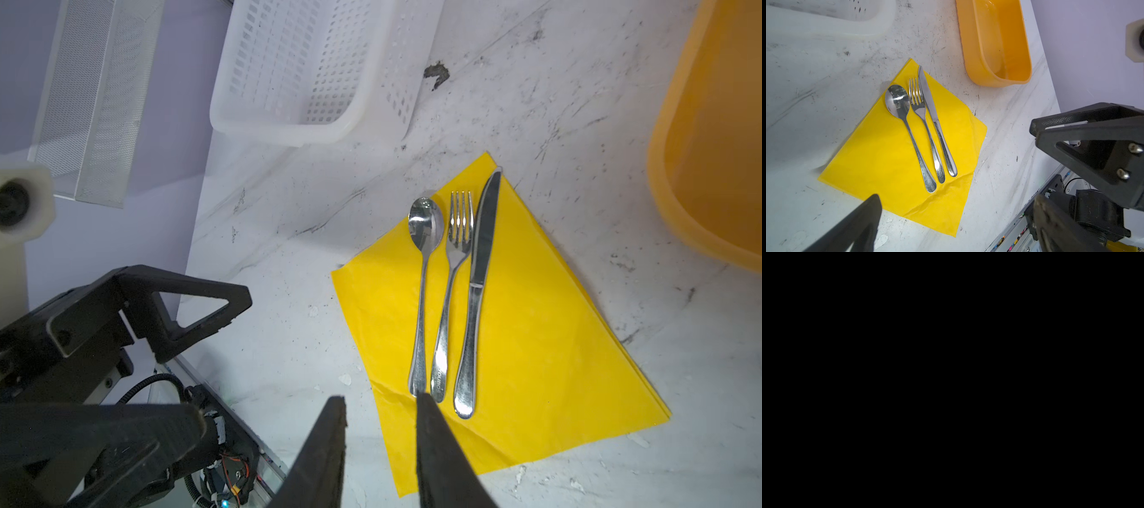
To line the gripper up with the napkin at (887,152), it needs to move 3.9 inches to the left.
